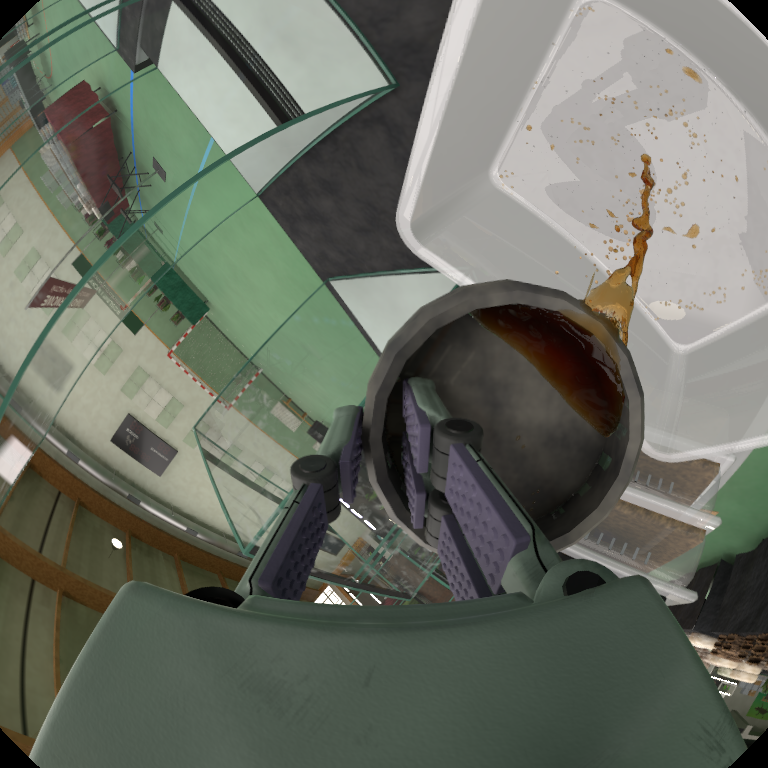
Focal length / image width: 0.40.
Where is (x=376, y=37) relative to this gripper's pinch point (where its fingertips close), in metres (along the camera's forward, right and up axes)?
(0.026, -0.007, 0.339)

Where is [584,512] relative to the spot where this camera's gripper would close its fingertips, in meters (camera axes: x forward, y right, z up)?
(-0.013, 0.093, -0.036)

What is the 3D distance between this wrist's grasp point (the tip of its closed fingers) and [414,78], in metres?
0.306

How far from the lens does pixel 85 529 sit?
6757 mm

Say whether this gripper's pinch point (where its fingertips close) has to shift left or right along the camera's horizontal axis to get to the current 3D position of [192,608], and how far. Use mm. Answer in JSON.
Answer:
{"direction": "left", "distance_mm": 25}

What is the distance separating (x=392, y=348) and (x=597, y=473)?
12.3cm

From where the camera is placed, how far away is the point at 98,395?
26.298 feet

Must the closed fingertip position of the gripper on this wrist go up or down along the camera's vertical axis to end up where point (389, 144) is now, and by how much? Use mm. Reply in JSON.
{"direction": "up", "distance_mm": 284}

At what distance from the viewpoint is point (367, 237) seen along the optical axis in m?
0.431

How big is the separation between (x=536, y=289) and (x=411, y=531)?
11.2 centimetres

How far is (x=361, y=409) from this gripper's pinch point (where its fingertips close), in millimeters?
19

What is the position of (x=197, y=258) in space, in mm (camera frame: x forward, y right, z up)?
(4392, -3217, 2165)

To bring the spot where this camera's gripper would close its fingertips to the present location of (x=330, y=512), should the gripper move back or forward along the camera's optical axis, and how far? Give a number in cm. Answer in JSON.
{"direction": "back", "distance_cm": 3.6}

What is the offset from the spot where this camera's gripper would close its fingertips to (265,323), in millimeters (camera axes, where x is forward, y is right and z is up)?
(4694, -1959, 1024)

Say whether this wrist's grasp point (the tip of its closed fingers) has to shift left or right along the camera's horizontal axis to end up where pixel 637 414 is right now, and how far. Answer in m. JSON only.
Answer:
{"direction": "right", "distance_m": 0.106}

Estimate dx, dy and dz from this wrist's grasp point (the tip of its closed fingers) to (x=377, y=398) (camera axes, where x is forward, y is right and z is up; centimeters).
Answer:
(-0.6, -0.2, 1.8)

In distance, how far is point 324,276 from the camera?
2.023ft

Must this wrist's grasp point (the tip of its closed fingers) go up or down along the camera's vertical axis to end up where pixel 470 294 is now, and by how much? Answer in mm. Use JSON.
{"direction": "up", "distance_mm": 58}

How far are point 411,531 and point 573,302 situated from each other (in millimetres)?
116

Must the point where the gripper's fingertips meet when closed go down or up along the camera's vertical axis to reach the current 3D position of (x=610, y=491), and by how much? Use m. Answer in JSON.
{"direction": "down", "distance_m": 0.023}
